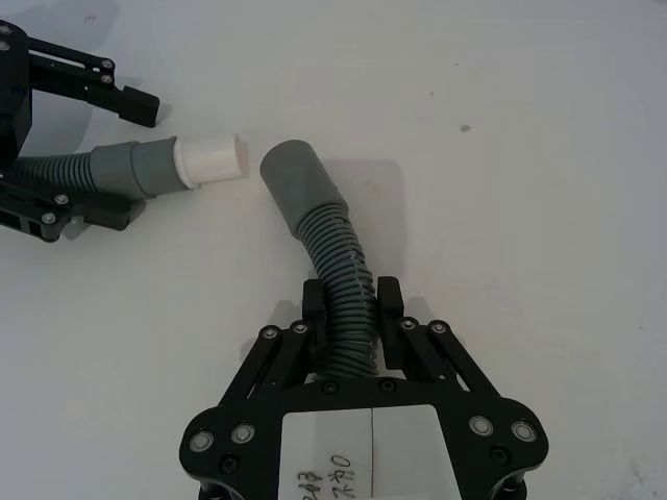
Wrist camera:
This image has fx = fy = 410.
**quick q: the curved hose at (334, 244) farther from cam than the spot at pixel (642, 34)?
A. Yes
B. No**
B

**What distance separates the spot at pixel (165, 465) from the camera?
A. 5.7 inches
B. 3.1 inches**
A

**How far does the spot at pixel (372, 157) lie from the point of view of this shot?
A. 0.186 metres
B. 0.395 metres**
A

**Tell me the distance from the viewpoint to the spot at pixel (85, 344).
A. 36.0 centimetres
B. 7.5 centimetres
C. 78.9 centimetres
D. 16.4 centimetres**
D

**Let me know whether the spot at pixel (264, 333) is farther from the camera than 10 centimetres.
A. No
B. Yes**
B

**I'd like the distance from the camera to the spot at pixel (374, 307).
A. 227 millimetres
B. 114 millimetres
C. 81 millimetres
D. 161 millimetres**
D

